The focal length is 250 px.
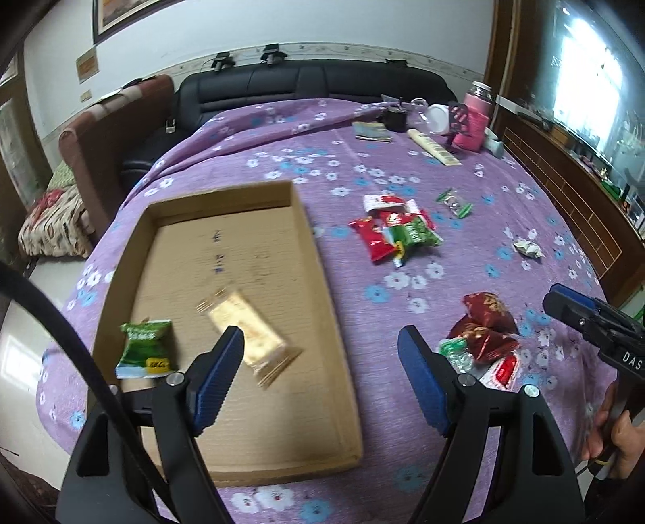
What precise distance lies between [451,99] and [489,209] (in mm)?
1434

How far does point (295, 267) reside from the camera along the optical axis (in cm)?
24.8

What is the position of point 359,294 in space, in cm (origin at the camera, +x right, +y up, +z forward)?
(3.8, -2.7, 23.7)

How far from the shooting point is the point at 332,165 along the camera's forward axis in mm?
385

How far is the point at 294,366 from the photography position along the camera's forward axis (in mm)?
183

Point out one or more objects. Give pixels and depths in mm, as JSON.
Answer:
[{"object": "black sofa", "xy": [315, 87], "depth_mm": 1175}, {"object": "gold packet", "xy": [252, 337], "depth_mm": 184}, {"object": "shallow cardboard tray", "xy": [323, 282], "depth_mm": 192}, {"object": "pale crumpled packet", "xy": [527, 247], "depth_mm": 263}, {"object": "small green-ended candy", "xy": [454, 202], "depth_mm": 322}, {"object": "green packet", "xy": [147, 349], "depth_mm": 152}]

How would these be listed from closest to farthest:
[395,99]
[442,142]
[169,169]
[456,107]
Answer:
[169,169] < [456,107] < [442,142] < [395,99]

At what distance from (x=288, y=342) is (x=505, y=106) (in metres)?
1.554

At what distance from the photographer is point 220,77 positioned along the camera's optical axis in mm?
1110

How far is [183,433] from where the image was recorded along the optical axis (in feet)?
0.155

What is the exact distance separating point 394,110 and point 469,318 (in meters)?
0.507

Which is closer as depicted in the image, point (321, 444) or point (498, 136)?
point (321, 444)

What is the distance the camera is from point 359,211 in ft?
1.036

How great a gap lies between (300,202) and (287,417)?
208 mm

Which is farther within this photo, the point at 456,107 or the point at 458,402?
the point at 456,107

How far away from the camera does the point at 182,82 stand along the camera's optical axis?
1112 millimetres

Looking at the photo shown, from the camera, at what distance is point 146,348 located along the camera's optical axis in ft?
0.495

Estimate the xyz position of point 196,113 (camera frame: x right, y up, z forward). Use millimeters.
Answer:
(-782, 960, 1206)
